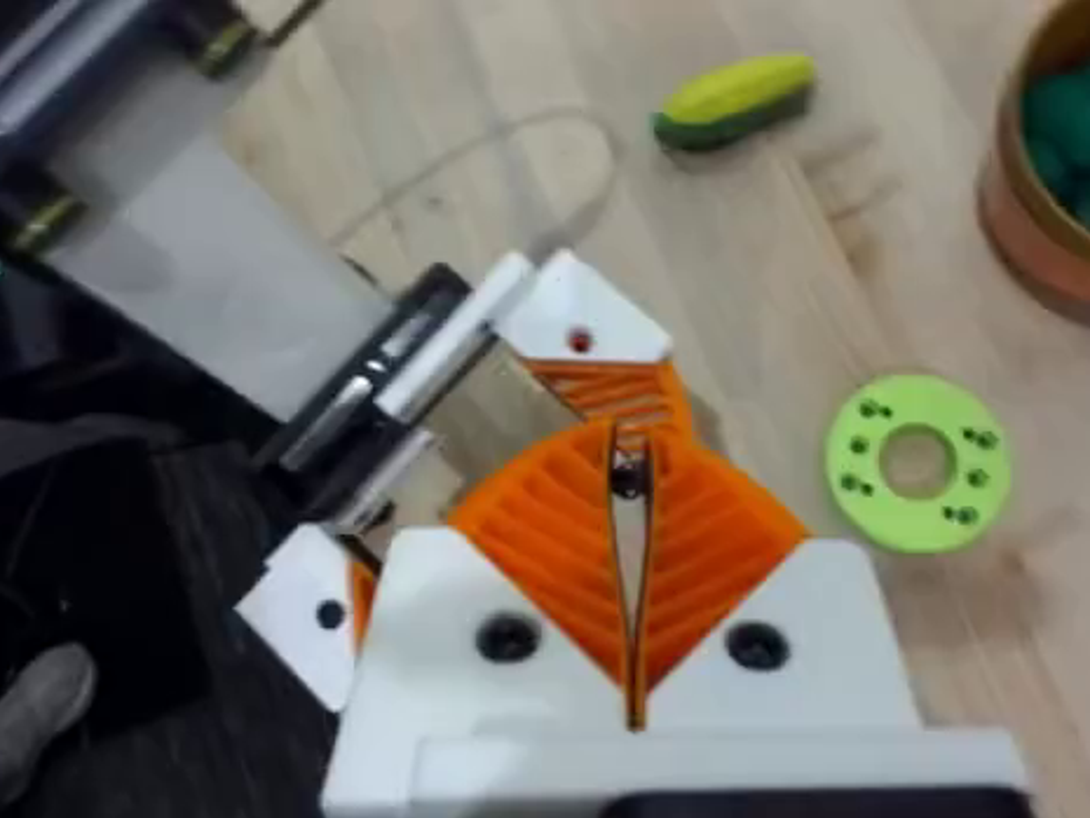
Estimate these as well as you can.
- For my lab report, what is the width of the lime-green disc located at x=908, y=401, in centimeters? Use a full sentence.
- To fit around the lime-green disc located at x=908, y=401, the fingers should spread 8.7 cm.
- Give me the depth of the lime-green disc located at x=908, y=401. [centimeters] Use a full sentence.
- The camera sees the lime-green disc located at x=908, y=401 at a depth of 42.4 cm.
